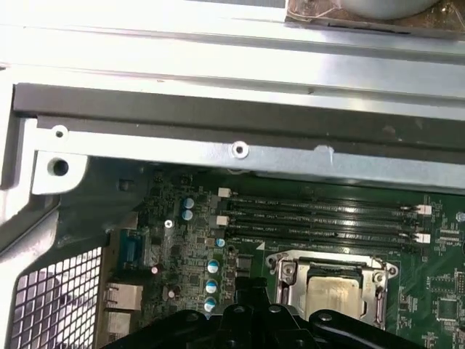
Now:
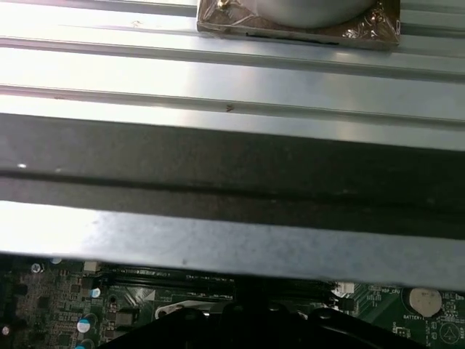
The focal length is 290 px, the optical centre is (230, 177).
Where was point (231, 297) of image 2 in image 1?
[326, 247]
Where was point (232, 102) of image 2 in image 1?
[313, 85]
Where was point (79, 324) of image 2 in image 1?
[209, 266]
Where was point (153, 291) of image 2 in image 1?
[263, 242]
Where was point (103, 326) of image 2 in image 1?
[224, 269]
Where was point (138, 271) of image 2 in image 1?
[250, 227]
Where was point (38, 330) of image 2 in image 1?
[173, 272]
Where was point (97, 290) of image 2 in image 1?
[222, 240]
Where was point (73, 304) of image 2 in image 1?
[198, 252]
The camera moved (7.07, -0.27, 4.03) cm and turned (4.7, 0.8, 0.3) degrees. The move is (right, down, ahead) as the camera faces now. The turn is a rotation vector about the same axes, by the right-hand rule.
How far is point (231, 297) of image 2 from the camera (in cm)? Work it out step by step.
In image 1: (326, 247)
Lens distortion: small
Without the rotation = (326, 247) rotated by (-4.7, -0.8, -0.3) degrees = (324, 272)
Parallax in x = 324 - 231 = 93 px
Pixels from centre = 324 - 230 = 94 px
Depth = (focal length · move right - pixels from centre · move ahead) / parallax = (290 · 7.07 - 94 · 4.03) / 93 = (2050.3 - 378.82) / 93 = 1671.48 / 93 = 18.0 cm
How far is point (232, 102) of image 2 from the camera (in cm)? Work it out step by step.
In image 1: (313, 85)
Lens distortion: small
Without the rotation = (313, 85) rotated by (-4.7, -0.8, -0.3) degrees = (306, 110)
Parallax in x = 306 - 232 = 74 px
Pixels from centre = 306 - 230 = 76 px
Depth = (focal length · move right - pixels from centre · move ahead) / parallax = (290 · 7.07 - 76 · 4.03) / 74 = (2050.3 - 306.28) / 74 = 1744.02 / 74 = 23.6 cm
